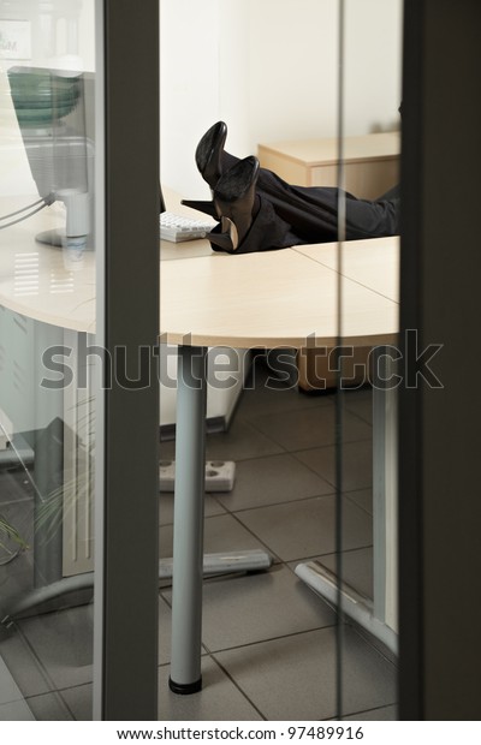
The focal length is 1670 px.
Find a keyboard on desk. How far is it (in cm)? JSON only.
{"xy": [183, 227], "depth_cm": 442.9}
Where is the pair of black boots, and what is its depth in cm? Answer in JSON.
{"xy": [226, 189], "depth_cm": 415.5}
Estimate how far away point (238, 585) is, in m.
4.864
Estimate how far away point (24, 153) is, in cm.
291.3
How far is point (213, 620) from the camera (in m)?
4.618
